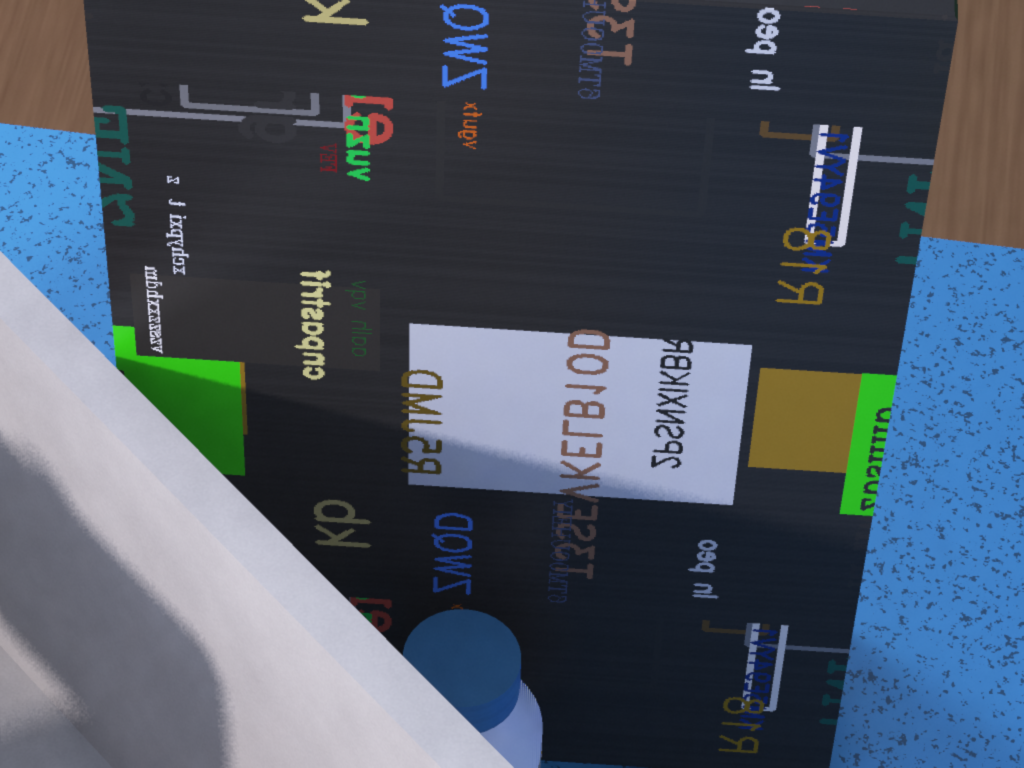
The estimated depth of pixel (30, 646) from the camera is 40.5 inches.
From the lens, pixel (44, 605) is about 39.4 inches away.
The distance between the lens and pixel (106, 343) is 44.3 inches.
The camera is separated from pixel (506, 293) by 34.6 inches.
Judging by eye, pixel (307, 689) is 34.4 inches from the camera.
Pixel (709, 392) sits 35.6 inches from the camera.
From where the picture was taken, pixel (795, 636) is about 38.6 inches away.
